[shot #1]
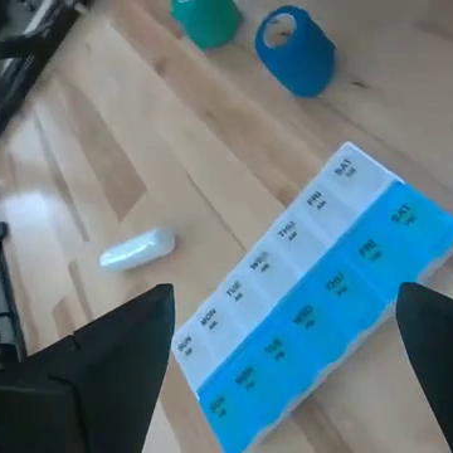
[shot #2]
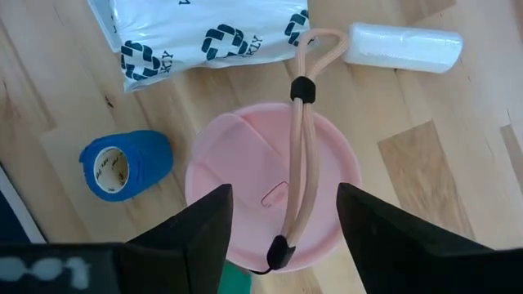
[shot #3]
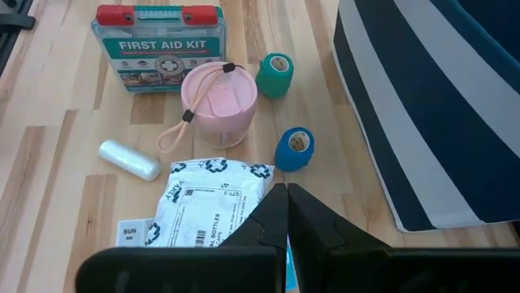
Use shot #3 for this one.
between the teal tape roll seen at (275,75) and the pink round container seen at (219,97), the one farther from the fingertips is the teal tape roll.
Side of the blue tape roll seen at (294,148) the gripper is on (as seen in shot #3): left
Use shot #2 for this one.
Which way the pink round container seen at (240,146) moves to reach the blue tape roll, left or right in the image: left.
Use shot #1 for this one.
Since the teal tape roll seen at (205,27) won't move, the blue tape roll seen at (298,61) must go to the left in the image to meet it.
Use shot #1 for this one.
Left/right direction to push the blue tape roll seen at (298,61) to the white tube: left.
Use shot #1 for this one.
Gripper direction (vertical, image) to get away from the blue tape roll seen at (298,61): down.
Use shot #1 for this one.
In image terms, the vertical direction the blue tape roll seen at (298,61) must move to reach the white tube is down.
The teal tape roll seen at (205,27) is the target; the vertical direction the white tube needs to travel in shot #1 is up.
